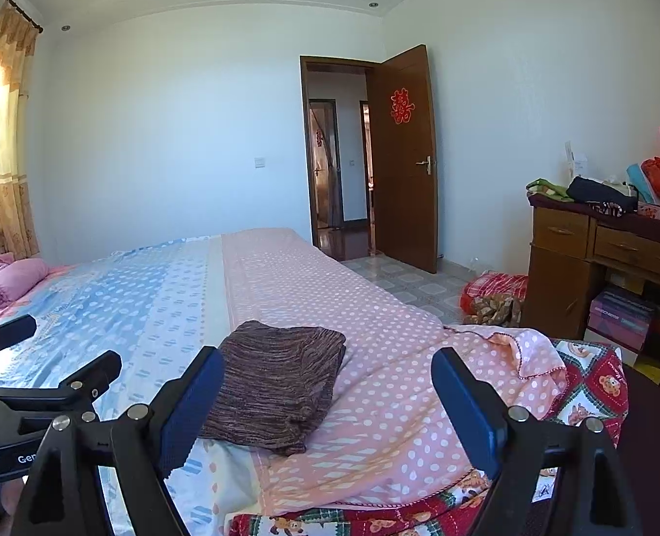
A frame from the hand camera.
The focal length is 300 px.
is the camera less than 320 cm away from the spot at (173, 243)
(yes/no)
yes
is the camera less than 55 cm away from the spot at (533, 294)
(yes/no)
no
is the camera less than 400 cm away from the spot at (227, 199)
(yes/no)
yes
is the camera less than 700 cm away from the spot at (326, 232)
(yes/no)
yes
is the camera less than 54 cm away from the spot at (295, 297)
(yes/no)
no
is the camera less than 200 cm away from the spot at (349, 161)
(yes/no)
no
